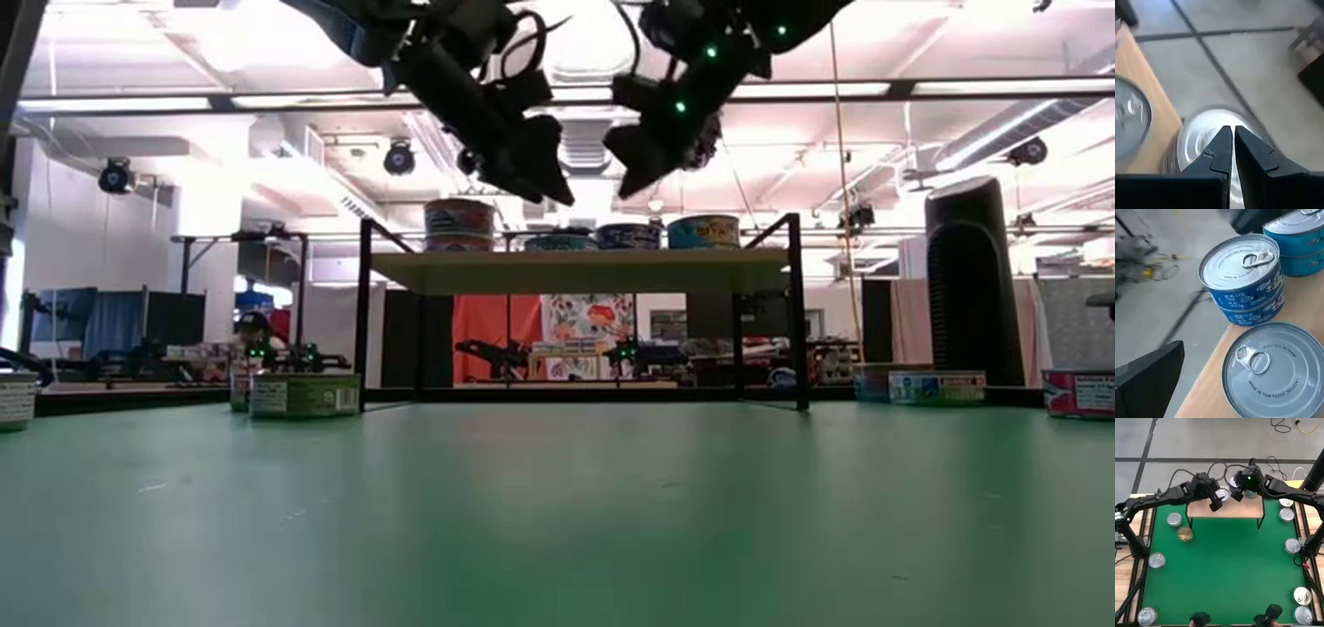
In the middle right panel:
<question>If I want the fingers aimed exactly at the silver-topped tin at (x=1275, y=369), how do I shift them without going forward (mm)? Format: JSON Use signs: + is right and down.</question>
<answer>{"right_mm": 18, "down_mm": 35}</answer>
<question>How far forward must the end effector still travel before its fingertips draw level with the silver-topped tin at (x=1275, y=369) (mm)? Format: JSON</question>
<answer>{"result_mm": 28}</answer>
